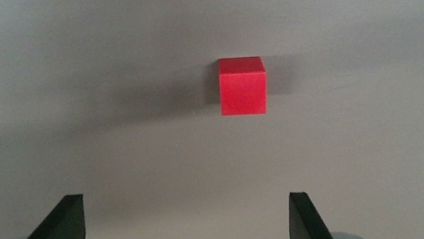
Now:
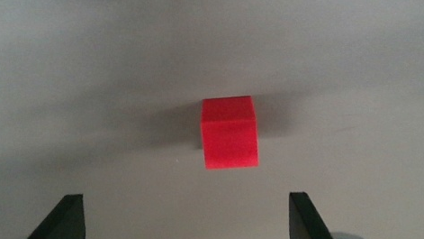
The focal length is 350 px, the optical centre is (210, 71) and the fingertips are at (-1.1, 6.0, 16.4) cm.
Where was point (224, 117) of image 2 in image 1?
[238, 70]
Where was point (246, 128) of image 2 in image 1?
[257, 79]
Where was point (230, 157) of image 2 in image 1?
[243, 104]
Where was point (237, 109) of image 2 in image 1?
[249, 65]
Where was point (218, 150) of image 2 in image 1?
[233, 98]
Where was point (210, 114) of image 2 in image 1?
[226, 68]
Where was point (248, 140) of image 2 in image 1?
[258, 90]
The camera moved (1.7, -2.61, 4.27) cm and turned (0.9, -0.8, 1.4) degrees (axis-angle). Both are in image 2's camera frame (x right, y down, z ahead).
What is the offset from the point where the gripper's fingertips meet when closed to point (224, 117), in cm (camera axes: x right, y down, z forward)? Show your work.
In image 1: (238, 70)
Lens distortion: small
With the camera's turn undone = (238, 70) rotated by (-0.9, 0.8, -1.4) degrees = (243, 75)
Parallax in y = 75 - 117 = -42 px
Pixels from centre = 75 - 71 = 4 px
Depth = (focal length * move down - pixels from centre * move ahead) / parallax = (350 * (-2.61) - 4 * 4.27) / (-42) = (-913.5 - 17.08) / (-42) = -930.58 / (-42) = 22.2 cm
Right of the camera = (x - centre x) * depth / focal length = (224 - 210) * 22.2 / 350 = 0.9 cm
Down from the camera = (y - centre y) * depth / focal length = (117 - 71) * 22.2 / 350 = 2.9 cm
From the fingertips = (right, down, depth) - fingertips = (0.9, 2.9, 22.2) - (-1.1, 6.0, 16.4) = (2.0, -3.1, 5.8) cm
Between the fingers? no
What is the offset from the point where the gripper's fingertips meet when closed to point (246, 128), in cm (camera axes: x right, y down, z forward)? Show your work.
In image 1: (257, 79)
Lens distortion: small
With the camera's turn undone = (257, 79) rotated by (-0.9, 0.8, -1.4) degrees = (262, 83)
Parallax in y = 83 - 128 = -45 px
Pixels from centre = 83 - 71 = 12 px
Depth = (focal length * move down - pixels from centre * move ahead) / parallax = (350 * (-2.61) - 12 * 4.27) / (-45) = (-913.5 - 51.24) / (-45) = -964.74 / (-45) = 21.4 cm
Right of the camera = (x - centre x) * depth / focal length = (246 - 210) * 21.4 / 350 = 2.2 cm
Down from the camera = (y - centre y) * depth / focal length = (128 - 71) * 21.4 / 350 = 3.5 cm
From the fingertips = (right, down, depth) - fingertips = (2.2, 3.5, 21.4) - (-1.1, 6.0, 16.4) = (3.3, -2.5, 5.0) cm
Between the fingers? no
